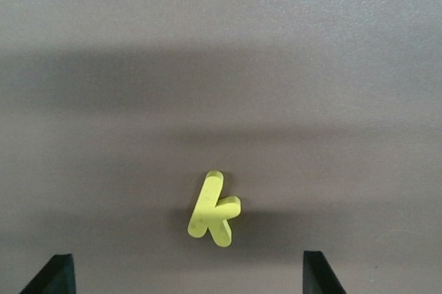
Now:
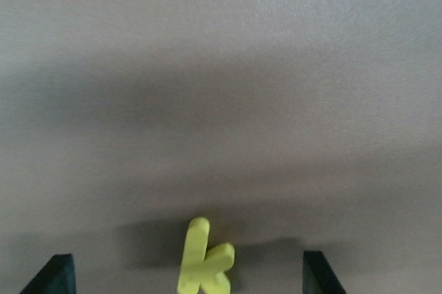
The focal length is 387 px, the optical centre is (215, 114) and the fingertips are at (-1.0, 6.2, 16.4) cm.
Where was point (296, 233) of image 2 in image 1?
[292, 195]
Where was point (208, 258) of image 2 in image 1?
[219, 206]
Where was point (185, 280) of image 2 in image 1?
[195, 222]
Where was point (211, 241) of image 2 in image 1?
[223, 192]
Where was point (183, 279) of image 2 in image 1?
[194, 221]
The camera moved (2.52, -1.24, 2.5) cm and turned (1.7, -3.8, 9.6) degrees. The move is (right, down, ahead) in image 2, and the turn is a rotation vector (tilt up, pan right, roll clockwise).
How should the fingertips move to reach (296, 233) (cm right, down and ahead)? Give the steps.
Match in image 1: (292, 195)
Lens distortion: small
With the camera's turn undone = (292, 195) rotated by (-1.7, 3.8, -9.6) degrees = (333, 192)
Disparity in y = 192 - 233 = -41 px
Pixels from centre = 192 - 114 = 78 px
Depth = (focal length * move down - pixels from centre * move ahead) / disparity = (387 * (-1.24) - 78 * 2.5) / (-41) = (-479.88 - 195) / (-41) = -674.88 / (-41) = 16.5 cm
Right of the camera = (x - centre x) * depth / focal length = (296 - 215) * 16.5 / 387 = 3.5 cm
Down from the camera = (y - centre y) * depth / focal length = (233 - 114) * 16.5 / 387 = 5.1 cm
Offset = (right, down, depth) - fingertips = (3.5, 5.1, 16.5) - (-1.0, 6.2, 16.4) = (4.5, -1.1, 0.1) cm
If I closed now, would that point be between the fingertips? maybe
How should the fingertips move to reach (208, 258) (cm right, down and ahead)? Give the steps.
Match in image 1: (219, 206)
Lens distortion: small
With the camera's turn undone = (219, 206) rotated by (-1.7, 3.8, -9.6) degrees = (261, 214)
Disparity in x = 261 - 208 = 53 px
Pixels from centre = 261 - 215 = 46 px
Depth = (focal length * move right - pixels from centre * move ahead) / disparity = (387 * 2.52 - 46 * 2.5) / 53 = (975.24 - 115) / 53 = 860.24 / 53 = 16.2 cm
Right of the camera = (x - centre x) * depth / focal length = (208 - 215) * 16.2 / 387 = -0.3 cm
Down from the camera = (y - centre y) * depth / focal length = (258 - 114) * 16.2 / 387 = 6.0 cm
Offset = (right, down, depth) - fingertips = (-0.3, 6.0, 16.2) - (-1.0, 6.2, 16.4) = (0.7, -0.2, -0.2) cm
If I closed now, would that point be between the fingertips? yes
